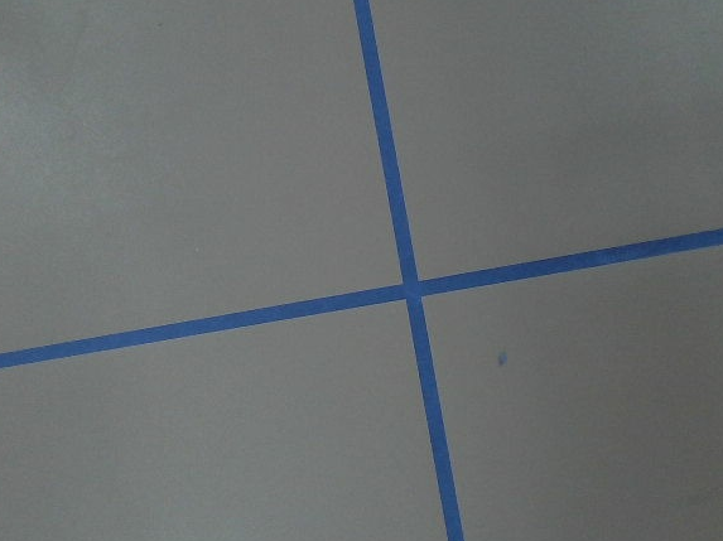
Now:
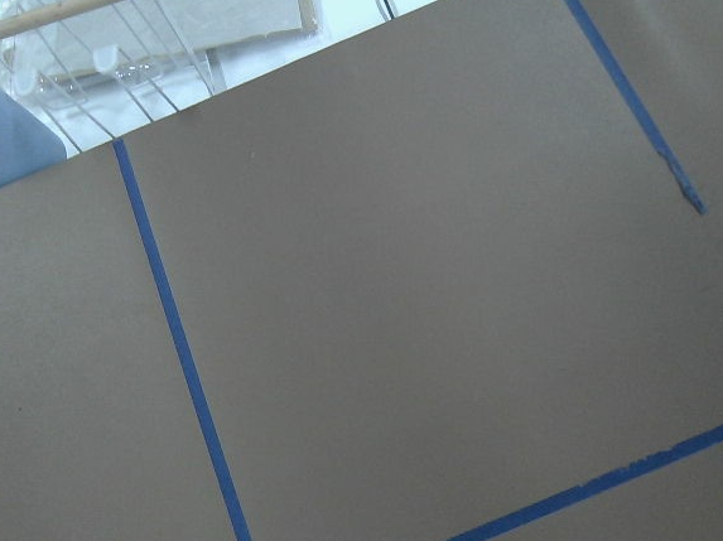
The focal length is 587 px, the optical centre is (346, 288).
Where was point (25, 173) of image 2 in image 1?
out of view
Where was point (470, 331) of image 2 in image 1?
[704, 30]
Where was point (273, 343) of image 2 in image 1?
[465, 3]
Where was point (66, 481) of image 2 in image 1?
[203, 114]
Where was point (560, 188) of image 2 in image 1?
out of view
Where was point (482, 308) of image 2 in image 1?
out of view
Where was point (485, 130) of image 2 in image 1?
out of view
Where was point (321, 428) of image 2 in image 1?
[503, 107]
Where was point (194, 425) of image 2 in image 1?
[358, 79]
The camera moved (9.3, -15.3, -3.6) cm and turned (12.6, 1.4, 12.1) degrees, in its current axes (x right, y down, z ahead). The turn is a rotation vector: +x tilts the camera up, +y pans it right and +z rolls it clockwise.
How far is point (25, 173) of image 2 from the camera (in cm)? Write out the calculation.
Same point in image 1: out of view, so can't triangulate
Depth by eye ≈ 52.6 cm
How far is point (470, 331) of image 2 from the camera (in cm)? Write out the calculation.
Same point in image 1: (704, 30)
Lens distortion: small
Without the rotation = (704, 30) rotated by (-12.6, -1.4, -12.1) degrees = (615, 114)
Disparity in y = 114 − 331 = -217 px
Pixels from centre = 114 − 288 = -174 px
Depth = (focal length × move down − pixels from centre × move ahead) ÷ disparity = (587 × (-15.3) − (-174) × (-3.6)) ÷ (-217) = (-8981.1 − 626.4) ÷ (-217) = -9607.5 ÷ (-217) = 44.3 cm
